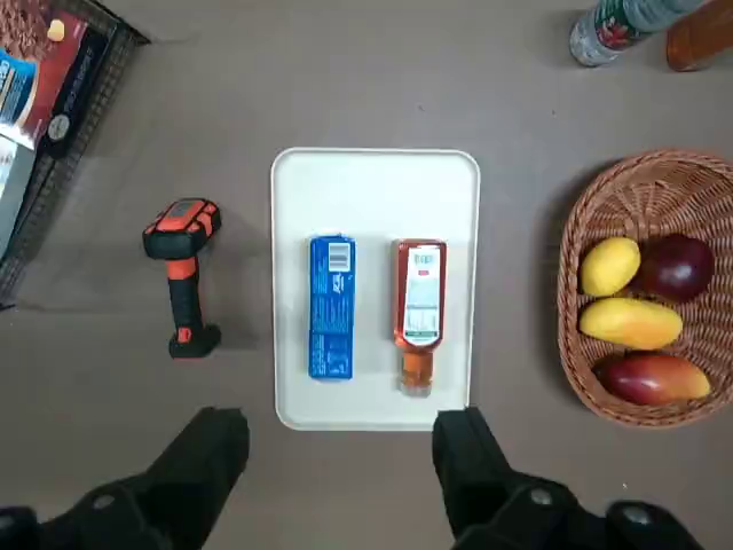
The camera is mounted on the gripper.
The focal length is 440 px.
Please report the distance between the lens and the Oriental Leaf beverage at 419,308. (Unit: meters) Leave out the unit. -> 0.527
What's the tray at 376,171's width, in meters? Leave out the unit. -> 0.268
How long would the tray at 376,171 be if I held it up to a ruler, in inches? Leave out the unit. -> 14.9
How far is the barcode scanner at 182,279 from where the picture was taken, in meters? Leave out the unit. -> 0.497
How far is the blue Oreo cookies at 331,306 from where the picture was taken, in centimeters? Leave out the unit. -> 53.2
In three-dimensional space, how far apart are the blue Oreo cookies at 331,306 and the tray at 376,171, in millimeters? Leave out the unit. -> 181
